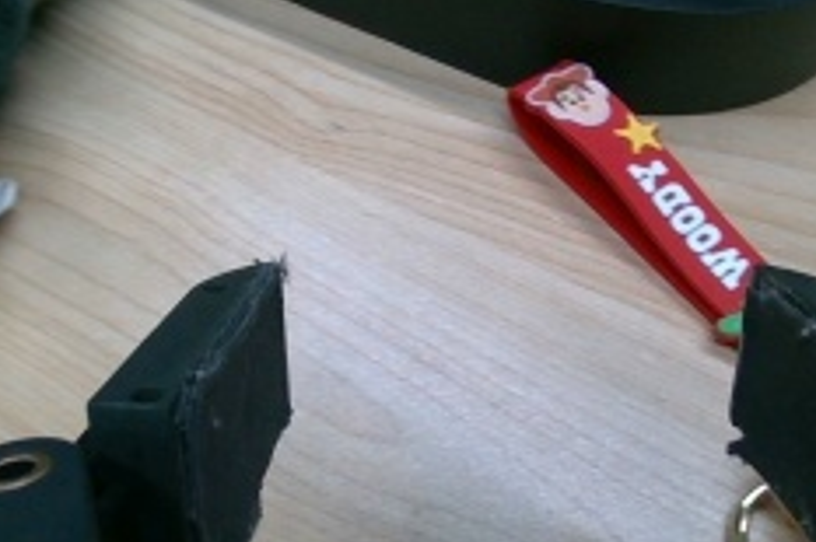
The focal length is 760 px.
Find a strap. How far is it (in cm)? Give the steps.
Position in the image: (649, 194)
Opposite edges: (611, 226), (676, 162)
Span in pixels = sqrt((676 - 611)^2 + (226 - 162)^2) = 91 px
Actual span ≈ 1.9 cm
Depth = focal length * actual span / span in pixels = 760 * 1.9 / 91 = 15.9 cm
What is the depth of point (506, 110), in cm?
18.7
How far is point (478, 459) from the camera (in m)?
0.134
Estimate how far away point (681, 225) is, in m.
0.155
